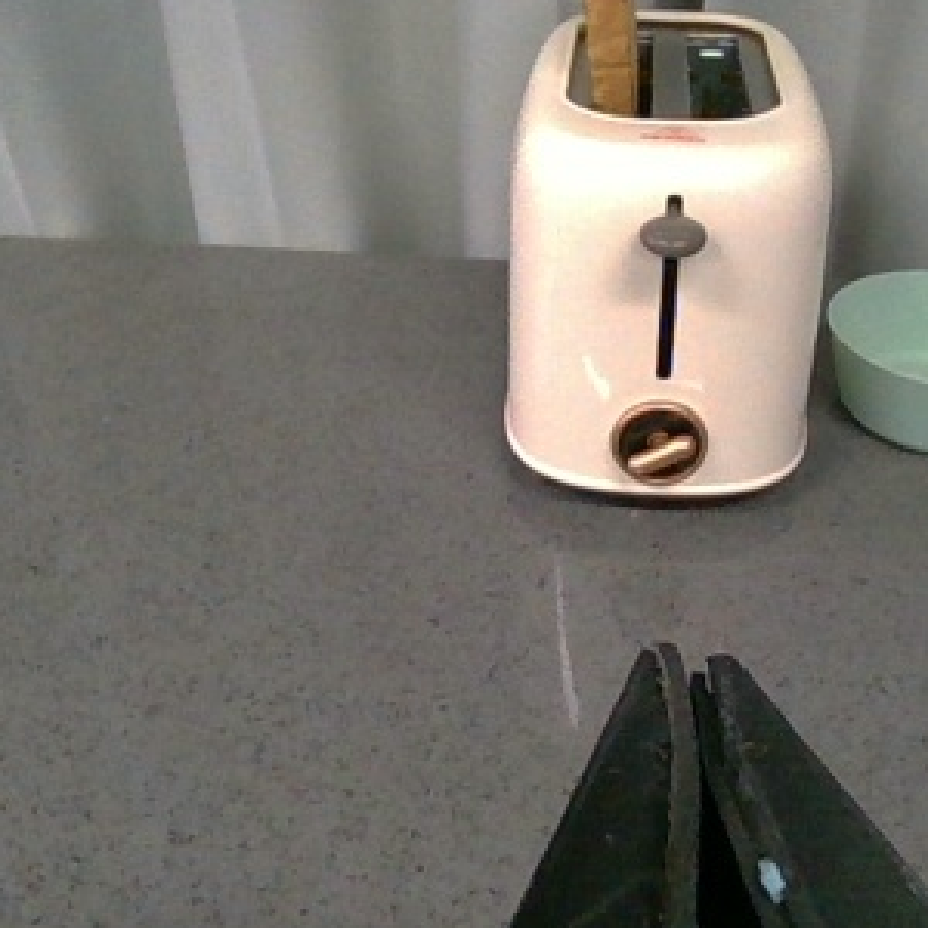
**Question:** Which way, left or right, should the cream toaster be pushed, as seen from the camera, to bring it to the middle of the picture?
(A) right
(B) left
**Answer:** B

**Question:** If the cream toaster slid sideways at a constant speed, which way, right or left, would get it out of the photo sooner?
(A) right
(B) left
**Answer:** A

